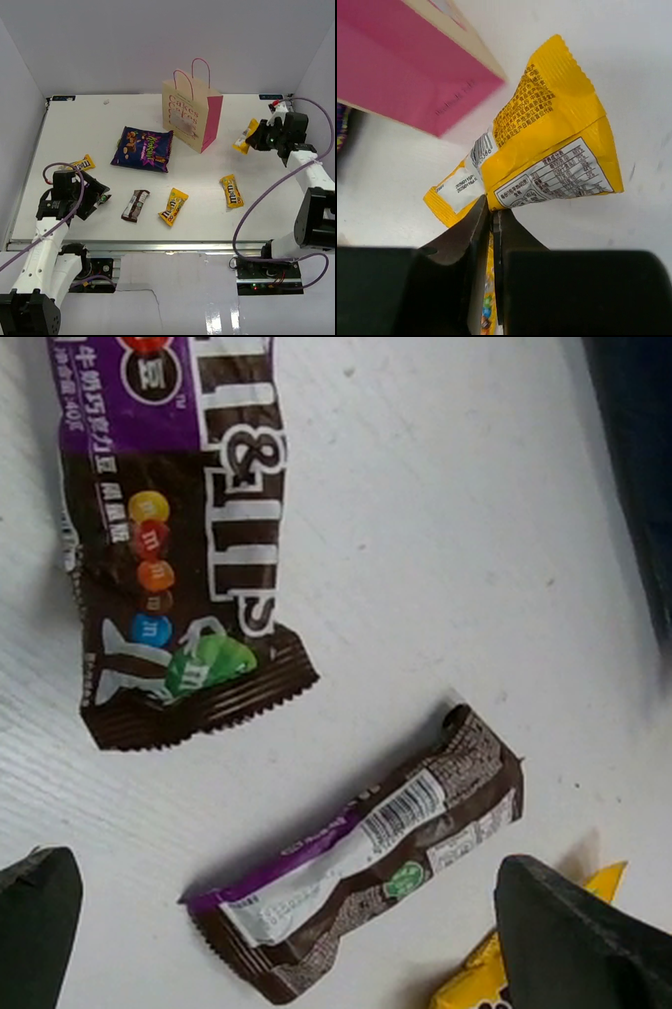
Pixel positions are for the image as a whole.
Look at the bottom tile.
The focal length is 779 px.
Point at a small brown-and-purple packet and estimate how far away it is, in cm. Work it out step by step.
Position in the image: (180, 515)
Opposite edges: (62, 529), (284, 503)
Size in pixels = √((284 - 62)² + (529 - 503)²) = 224 px
Actual size ≈ 5.1 cm
Distance = focal length · actual size / size in pixels = 779 · 5.1 / 224 = 17.7 cm
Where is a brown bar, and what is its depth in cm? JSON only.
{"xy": [354, 860], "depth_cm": 25.8}
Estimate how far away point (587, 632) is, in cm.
30.5
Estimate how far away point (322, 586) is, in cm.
22.7
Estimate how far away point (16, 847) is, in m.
0.210
